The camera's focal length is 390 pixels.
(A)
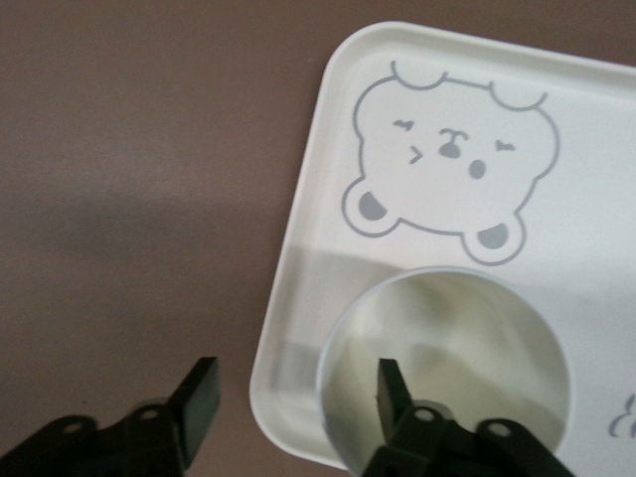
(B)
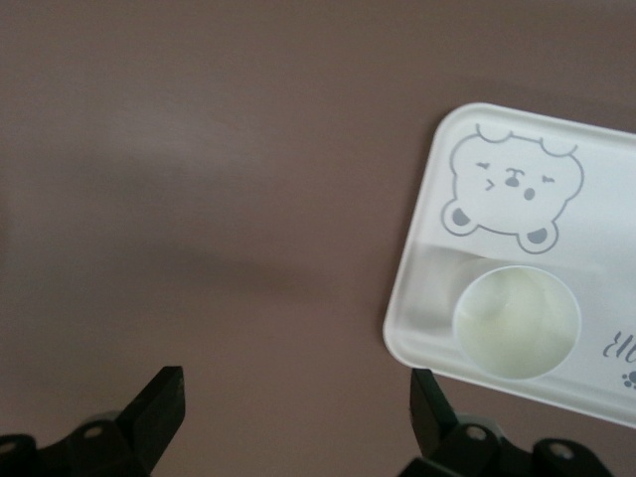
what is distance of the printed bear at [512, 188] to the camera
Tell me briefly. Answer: 307 millimeters.
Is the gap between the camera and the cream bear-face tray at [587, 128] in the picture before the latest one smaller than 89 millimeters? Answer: No
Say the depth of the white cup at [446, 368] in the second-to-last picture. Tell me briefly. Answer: 192 millimeters from the camera.
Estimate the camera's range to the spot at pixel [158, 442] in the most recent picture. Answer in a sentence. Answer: I'd estimate 127 millimeters.
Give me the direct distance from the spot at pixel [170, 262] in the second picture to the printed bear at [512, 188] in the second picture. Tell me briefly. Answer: About 305 millimeters, straight-line.
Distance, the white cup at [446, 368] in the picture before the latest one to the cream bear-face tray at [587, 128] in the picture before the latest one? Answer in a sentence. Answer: It comes to 137 millimeters.
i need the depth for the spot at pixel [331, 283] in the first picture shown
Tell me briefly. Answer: Depth: 201 millimeters.
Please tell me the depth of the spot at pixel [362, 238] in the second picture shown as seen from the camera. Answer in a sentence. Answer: It's roughly 331 millimeters from the lens.
